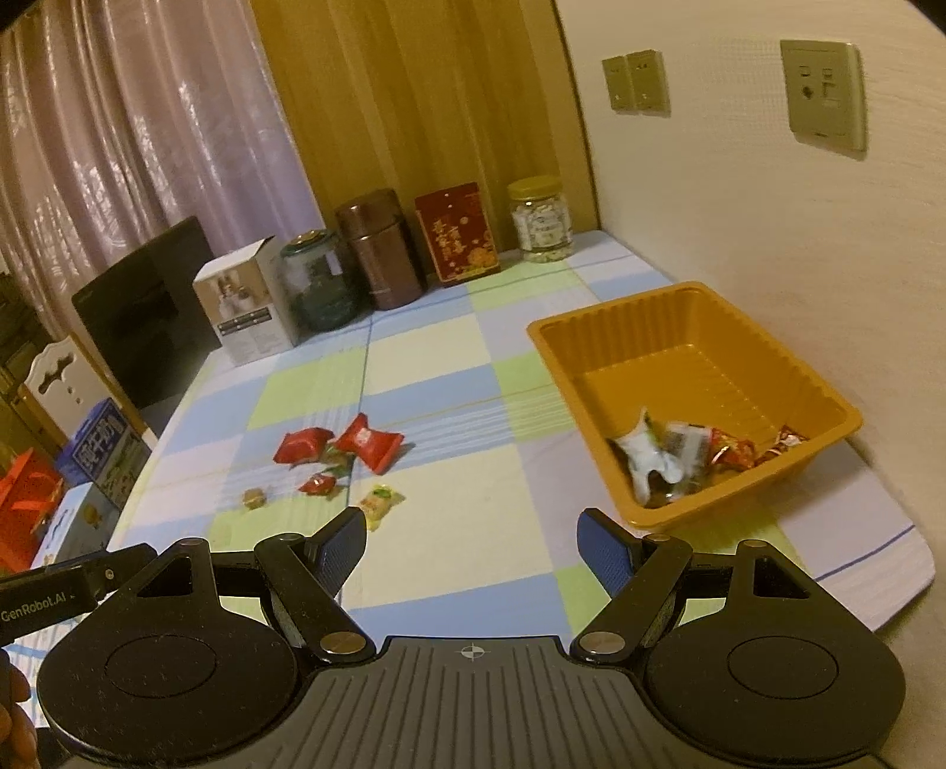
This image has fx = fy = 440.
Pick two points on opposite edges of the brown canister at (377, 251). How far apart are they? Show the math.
Real size ≈ 9.1 cm
Edges: (358, 259), (410, 240)
Size in pixels = sqrt((410 - 358)^2 + (259 - 240)^2) = 55 px
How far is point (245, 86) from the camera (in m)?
1.10
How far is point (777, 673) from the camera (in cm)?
4.3
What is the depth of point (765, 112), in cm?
26.1
